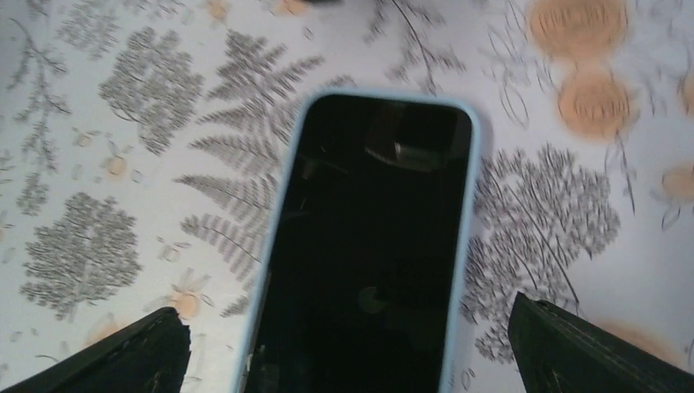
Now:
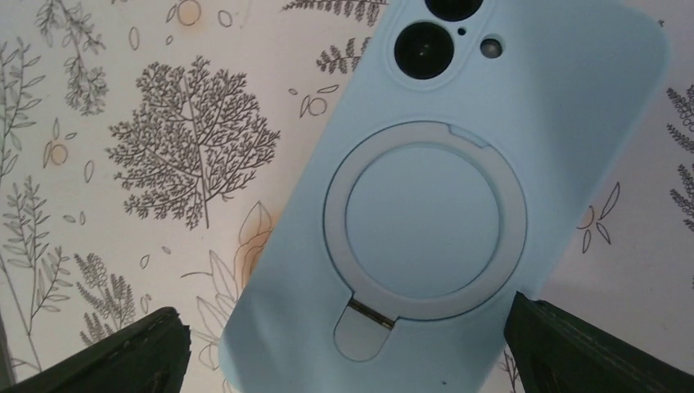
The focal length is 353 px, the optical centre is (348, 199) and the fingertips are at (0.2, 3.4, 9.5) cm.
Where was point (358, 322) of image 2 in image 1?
out of view
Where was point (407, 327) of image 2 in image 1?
out of view
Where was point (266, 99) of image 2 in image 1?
[144, 239]
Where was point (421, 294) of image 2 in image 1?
out of view
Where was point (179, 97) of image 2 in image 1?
[89, 221]
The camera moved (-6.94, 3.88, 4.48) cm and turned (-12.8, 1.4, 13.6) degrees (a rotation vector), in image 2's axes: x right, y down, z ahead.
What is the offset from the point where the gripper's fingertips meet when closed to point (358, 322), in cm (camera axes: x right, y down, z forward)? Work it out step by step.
Same point in image 1: out of view, so can't triangulate
Depth ≈ 10.3 cm
Right of the camera = (x − centre x) × depth / focal length = (358 − 348) × 10.3 / 353 = 0.3 cm
Down from the camera = (y − centre y) × depth / focal length = (322 − 199) × 10.3 / 353 = 3.6 cm
From the fingertips = (right, down, depth) − fingertips = (0.3, 3.6, 10.3) − (0.2, 3.4, 9.5) = (0.1, 0.2, 0.8) cm
Is that point where the fingertips would close? maybe
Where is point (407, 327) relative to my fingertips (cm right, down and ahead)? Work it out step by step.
Same point in image 1: out of view, so can't triangulate
Depth ≈ 10.1 cm
Right of the camera = (x − centre x) × depth / focal length = (407 − 348) × 10.1 / 353 = 1.7 cm
Down from the camera = (y − centre y) × depth / focal length = (327 − 199) × 10.1 / 353 = 3.7 cm
From the fingertips = (right, down, depth) − fingertips = (1.7, 3.7, 10.1) − (0.2, 3.4, 9.5) = (1.5, 0.3, 0.6) cm
Is that point where the fingertips would close? yes
